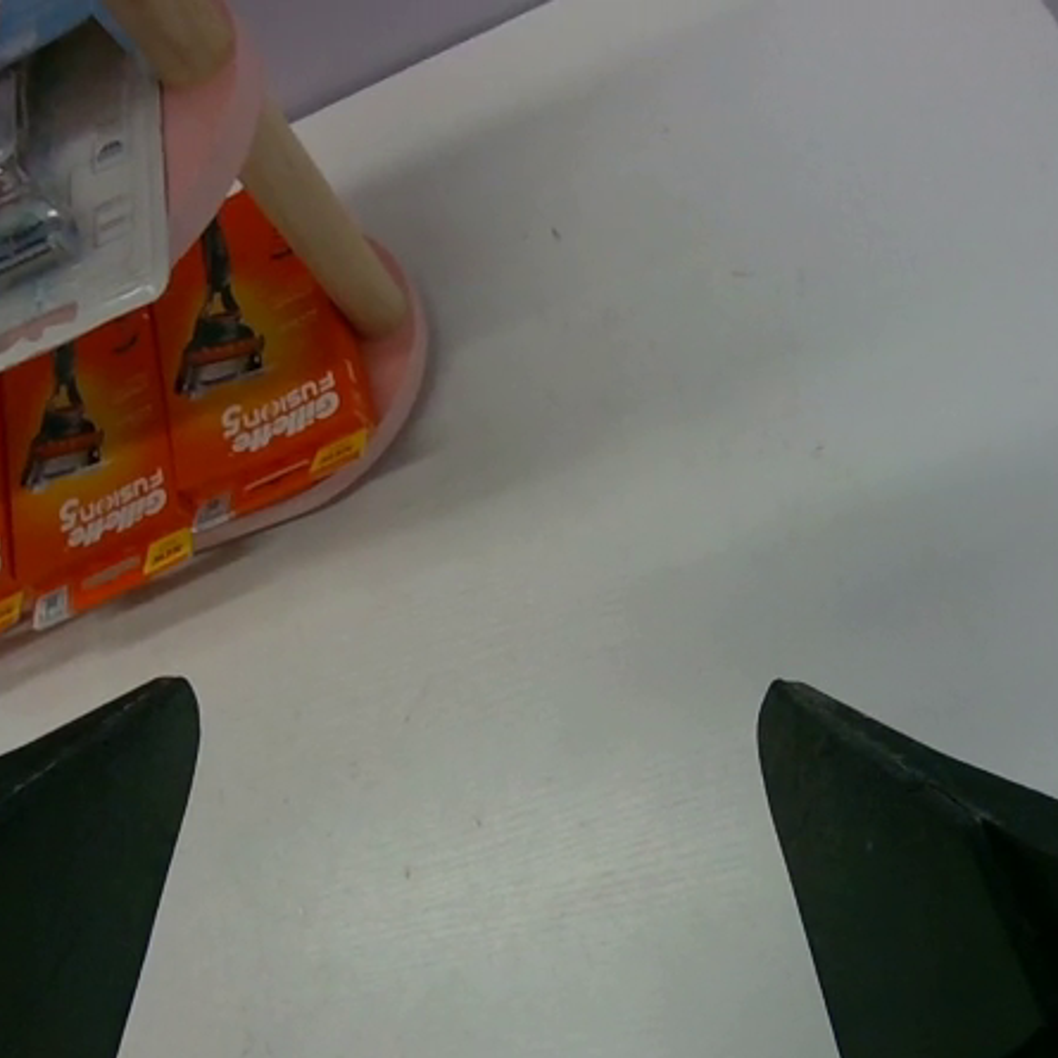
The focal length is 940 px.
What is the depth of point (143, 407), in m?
0.482
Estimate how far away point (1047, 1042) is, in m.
0.073
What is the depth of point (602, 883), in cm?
37.8
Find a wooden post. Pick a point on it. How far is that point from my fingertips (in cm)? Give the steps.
Where the fingertips would meet: pixel (459, 685), depth ≈ 14.9 cm
Wooden post: pixel (288, 189), depth ≈ 38.6 cm
Ahead = object depth - fingertip depth = 38.6 - 14.9 = 23.7 cm
Right of the fingertips ≈ -7.5 cm
Down from the fingertips ≈ -17.5 cm
Distance = √(ahead² + right² + down²) = √(23.7² + (-7.5)² + (-17.5)²) = 30.4 cm
